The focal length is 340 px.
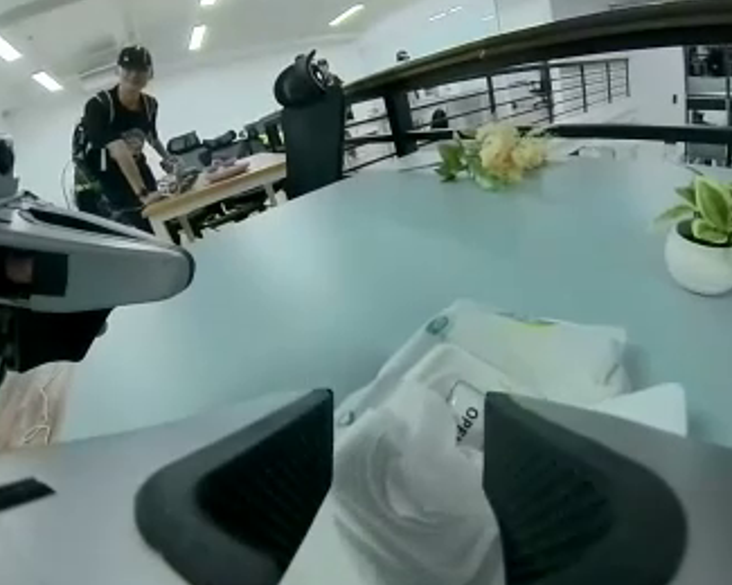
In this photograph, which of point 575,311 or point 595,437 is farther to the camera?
point 575,311

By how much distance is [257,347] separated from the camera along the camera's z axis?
292 millimetres

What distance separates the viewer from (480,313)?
0.19m

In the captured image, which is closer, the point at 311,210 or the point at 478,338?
the point at 478,338

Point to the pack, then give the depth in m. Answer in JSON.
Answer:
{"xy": [424, 484], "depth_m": 0.116}

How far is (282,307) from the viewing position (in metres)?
0.34

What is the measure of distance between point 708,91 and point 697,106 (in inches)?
14.08

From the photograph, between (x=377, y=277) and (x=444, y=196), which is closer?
(x=377, y=277)

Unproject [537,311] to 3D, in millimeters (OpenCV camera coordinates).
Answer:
(122, 17, 227)

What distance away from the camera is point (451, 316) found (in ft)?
0.63

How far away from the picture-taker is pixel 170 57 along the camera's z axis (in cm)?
443.3

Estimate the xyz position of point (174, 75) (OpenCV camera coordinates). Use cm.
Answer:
(-331.4, -344.5, 465.7)

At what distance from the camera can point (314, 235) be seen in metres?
0.50

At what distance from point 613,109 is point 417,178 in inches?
252.85

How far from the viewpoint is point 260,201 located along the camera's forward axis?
290.9cm

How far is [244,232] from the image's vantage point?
0.61 meters

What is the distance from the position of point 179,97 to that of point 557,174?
6399 mm

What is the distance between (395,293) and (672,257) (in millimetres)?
228
